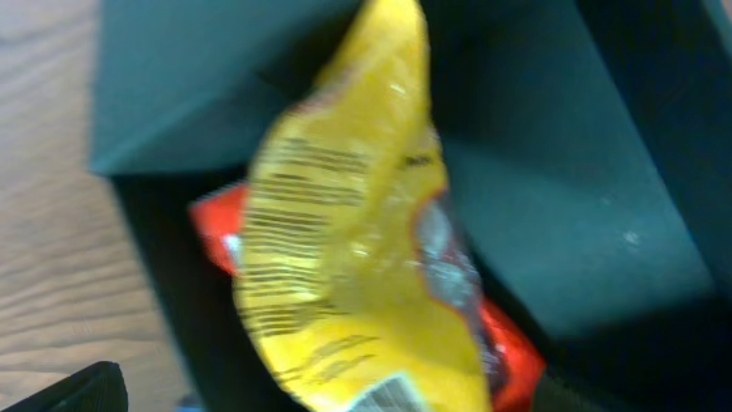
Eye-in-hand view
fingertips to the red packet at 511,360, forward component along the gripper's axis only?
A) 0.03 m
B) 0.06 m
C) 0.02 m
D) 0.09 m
B)
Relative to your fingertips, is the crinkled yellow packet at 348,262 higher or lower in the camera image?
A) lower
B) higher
B)
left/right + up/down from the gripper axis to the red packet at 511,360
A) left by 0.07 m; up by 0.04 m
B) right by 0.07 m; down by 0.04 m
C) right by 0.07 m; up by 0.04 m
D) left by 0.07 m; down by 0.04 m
B)
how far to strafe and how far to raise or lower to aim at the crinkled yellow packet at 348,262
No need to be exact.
Right by 0.01 m; up by 0.01 m
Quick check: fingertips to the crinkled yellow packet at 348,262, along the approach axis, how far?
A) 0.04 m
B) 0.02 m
A)
